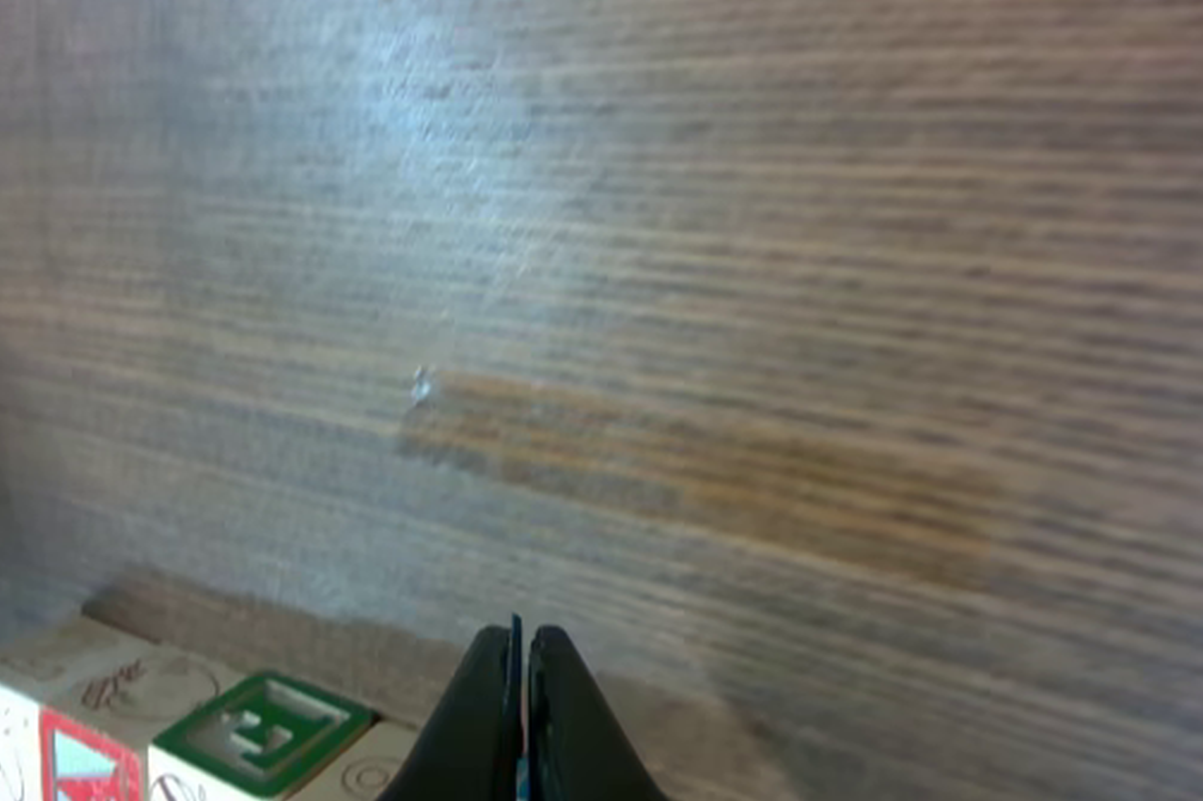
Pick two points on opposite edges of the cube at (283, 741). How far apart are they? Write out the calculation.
Real size ≈ 3.5 cm
Opposite edges: (156, 741), (355, 741)
Size in pixels = 355 - 156 = 199 px
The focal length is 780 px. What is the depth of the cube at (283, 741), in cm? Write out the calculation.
Depth = focal length * real size / size in pixels = 780 * 3.5 / 199 = 13.7 cm
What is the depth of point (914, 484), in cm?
10.5
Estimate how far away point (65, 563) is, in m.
0.19
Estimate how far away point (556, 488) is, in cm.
12.8
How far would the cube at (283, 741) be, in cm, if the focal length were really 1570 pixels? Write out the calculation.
Depth = focal length * real size / size in pixels = 1570 * 3.5 / 199 = 27.6 cm
